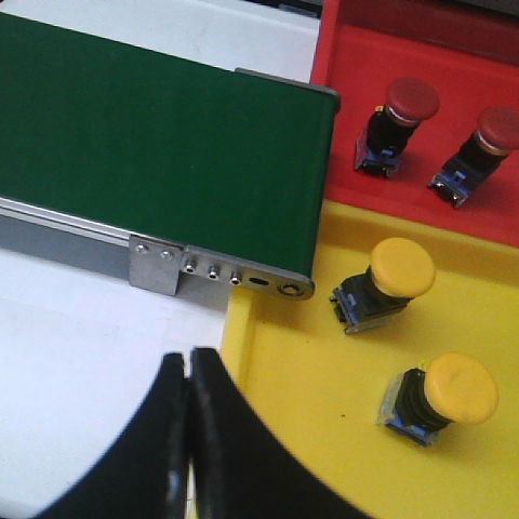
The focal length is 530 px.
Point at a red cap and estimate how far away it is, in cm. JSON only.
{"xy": [412, 97], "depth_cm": 37.2}
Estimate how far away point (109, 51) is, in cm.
37.7
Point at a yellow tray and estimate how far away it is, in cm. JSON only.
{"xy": [314, 381], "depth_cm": 34.6}
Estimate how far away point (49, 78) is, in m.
0.361
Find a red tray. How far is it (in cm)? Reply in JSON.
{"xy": [473, 53], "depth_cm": 51.5}
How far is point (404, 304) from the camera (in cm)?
32.7
